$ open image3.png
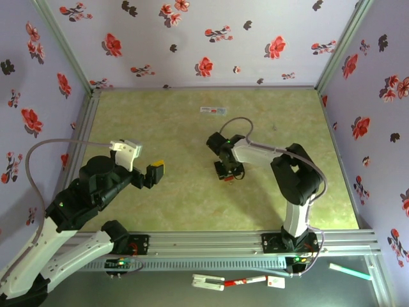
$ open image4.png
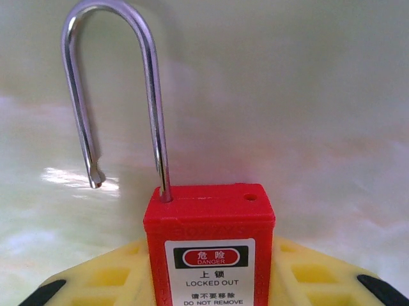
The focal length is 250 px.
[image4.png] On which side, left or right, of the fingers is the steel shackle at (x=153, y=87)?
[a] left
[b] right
a
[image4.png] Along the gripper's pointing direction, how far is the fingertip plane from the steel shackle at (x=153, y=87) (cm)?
0.8 centimetres
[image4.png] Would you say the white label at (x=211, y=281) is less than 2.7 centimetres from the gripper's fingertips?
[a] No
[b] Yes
b
